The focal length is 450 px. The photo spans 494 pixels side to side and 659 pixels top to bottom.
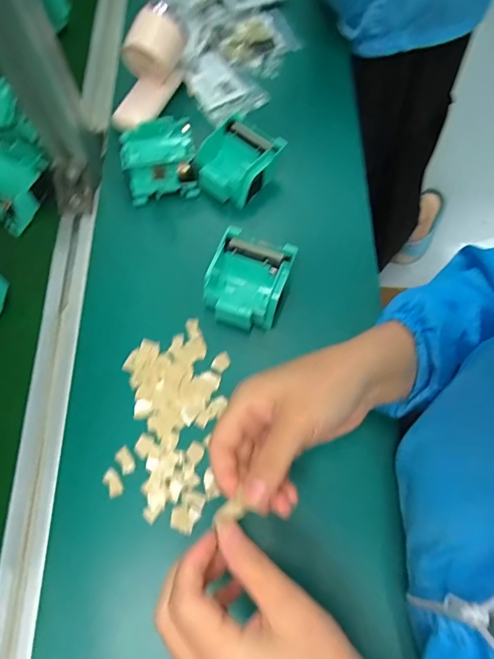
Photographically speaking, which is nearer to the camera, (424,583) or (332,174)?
(424,583)

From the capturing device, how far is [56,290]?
46.3 centimetres

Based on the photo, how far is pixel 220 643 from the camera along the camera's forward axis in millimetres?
235

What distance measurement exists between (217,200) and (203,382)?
0.200 metres

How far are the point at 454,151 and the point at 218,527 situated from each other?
0.976 metres

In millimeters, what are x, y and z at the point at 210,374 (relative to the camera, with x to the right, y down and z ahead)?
(-34, 42, 425)

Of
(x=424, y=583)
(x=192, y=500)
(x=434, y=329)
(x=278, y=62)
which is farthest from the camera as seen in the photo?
(x=278, y=62)

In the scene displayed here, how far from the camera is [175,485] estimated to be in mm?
386

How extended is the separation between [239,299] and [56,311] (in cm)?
18.4

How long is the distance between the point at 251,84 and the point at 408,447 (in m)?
0.445

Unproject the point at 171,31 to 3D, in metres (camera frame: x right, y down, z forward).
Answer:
(-0.078, -0.309, 0.472)

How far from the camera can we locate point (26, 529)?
14.89 inches

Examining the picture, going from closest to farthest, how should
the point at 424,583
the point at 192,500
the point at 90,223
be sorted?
1. the point at 424,583
2. the point at 192,500
3. the point at 90,223

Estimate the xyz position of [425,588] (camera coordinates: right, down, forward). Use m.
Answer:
(0.110, 0.160, 0.281)

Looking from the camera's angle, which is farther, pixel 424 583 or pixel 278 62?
pixel 278 62

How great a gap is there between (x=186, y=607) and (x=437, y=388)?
21.7 cm

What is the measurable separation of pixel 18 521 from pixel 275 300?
0.290m

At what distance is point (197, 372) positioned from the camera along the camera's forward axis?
1.402 ft

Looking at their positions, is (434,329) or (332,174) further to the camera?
(332,174)

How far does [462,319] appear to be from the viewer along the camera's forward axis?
340 millimetres

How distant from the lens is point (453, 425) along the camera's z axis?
30.1cm

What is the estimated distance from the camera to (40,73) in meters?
0.378

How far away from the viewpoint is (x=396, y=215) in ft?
3.541
